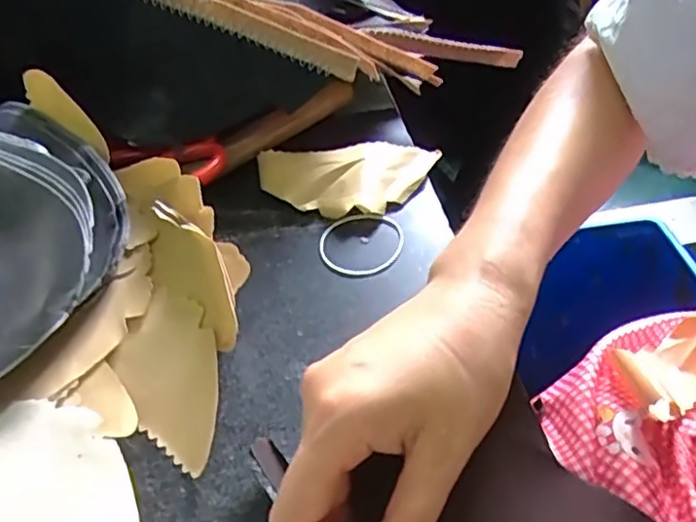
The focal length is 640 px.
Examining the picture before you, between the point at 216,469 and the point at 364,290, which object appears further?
the point at 364,290

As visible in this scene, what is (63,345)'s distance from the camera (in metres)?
0.340

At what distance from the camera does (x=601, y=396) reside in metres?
0.407

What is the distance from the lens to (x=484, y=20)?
115.1cm

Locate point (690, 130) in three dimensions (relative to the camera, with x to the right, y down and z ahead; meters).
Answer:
(0.172, -0.065, 0.321)

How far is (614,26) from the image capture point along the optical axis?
1.133 ft

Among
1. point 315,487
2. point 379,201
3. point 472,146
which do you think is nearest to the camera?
point 315,487

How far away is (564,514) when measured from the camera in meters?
0.258

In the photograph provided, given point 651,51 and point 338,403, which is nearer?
point 338,403

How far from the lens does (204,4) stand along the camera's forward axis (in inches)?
17.23

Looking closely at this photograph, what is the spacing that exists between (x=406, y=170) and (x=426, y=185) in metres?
0.020

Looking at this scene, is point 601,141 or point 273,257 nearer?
point 601,141

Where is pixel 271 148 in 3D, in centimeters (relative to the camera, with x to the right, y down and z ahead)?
(-5.7, -8.3, 47.7)

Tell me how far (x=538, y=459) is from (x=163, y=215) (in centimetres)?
23.5

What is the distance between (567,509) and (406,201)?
23.5 centimetres

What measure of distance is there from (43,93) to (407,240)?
248 mm

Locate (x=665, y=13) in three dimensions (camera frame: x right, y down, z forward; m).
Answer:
(0.156, -0.122, 0.313)

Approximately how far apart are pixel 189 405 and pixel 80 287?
83mm

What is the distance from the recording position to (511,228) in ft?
0.944

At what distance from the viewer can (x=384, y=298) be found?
0.379 m

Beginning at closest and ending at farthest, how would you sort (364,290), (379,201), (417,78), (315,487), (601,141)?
(315,487), (601,141), (364,290), (379,201), (417,78)

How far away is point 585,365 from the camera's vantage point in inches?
17.00

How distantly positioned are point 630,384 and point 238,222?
0.277m
